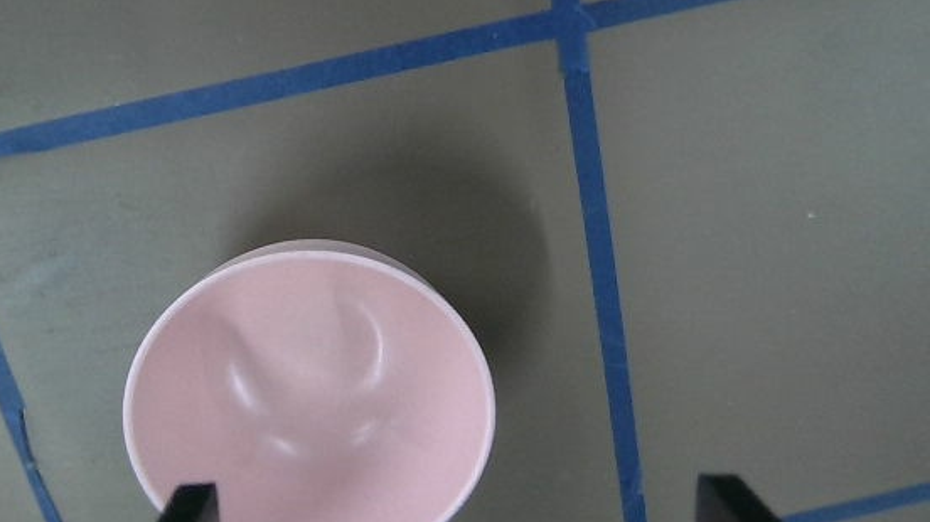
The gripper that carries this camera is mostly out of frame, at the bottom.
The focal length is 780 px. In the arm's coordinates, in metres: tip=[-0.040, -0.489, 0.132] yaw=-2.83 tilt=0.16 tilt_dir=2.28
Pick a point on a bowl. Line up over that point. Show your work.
Bowl: at (309, 435)
Where the gripper would land: (410, 303)
Offset right in the image ≈ -0.039 m
Offset up in the image ≈ -0.063 m
Image right, in the arm's axes = (cos(yaw), sin(yaw)) = (cos(-2.83), sin(-2.83)) = (-0.952, -0.307)
Image up, in the arm's axes = (-sin(yaw), cos(yaw)) = (0.307, -0.952)
Move = offset right × image right + offset up × image up = -0.039 × (-0.952, -0.307) + (-0.063) × (0.307, -0.952) = (0.018, 0.072) m
New position = tip + move = (-0.040, -0.489) + (0.018, 0.072) = (-0.022, -0.417) m
Distance to move = √(0.018² + 0.072²) = 0.074 m
Lined up already (within 0.02 m)? 0.074 ≥ 0.02, so no
